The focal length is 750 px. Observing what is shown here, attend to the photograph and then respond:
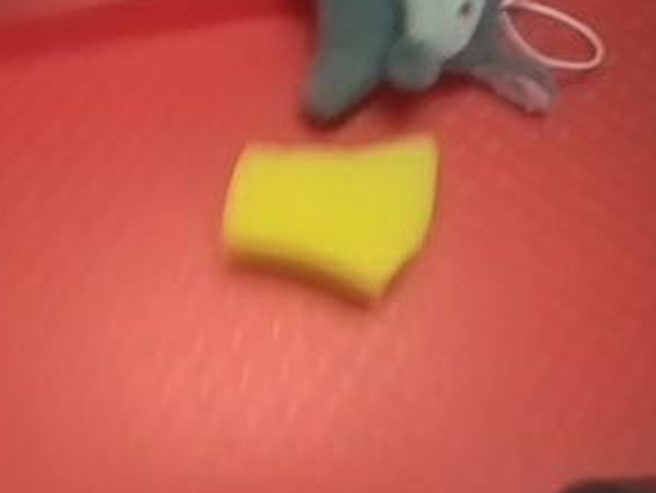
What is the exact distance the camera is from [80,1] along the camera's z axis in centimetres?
23.6

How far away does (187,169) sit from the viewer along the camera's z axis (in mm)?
233

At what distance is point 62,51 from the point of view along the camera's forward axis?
24.0 centimetres

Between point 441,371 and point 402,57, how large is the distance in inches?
3.57

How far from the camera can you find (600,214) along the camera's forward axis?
240 millimetres

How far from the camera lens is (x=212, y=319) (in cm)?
22.0

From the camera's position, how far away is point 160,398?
213 millimetres

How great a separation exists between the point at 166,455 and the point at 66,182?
0.292 feet

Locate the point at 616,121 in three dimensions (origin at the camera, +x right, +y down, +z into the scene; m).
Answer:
(0.092, -0.040, 0.250)

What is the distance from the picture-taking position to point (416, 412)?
0.716 ft

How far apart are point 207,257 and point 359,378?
2.28 inches

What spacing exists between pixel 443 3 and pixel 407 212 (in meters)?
0.059

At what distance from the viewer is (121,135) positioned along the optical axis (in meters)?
0.234

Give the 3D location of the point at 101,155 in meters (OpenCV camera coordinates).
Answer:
(-0.070, -0.029, 0.232)

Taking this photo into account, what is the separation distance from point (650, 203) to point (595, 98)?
0.124 feet

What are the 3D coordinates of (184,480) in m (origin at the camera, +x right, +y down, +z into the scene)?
(-0.040, 0.066, 0.207)

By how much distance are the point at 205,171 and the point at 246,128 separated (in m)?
0.019

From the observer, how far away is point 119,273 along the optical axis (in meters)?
0.222
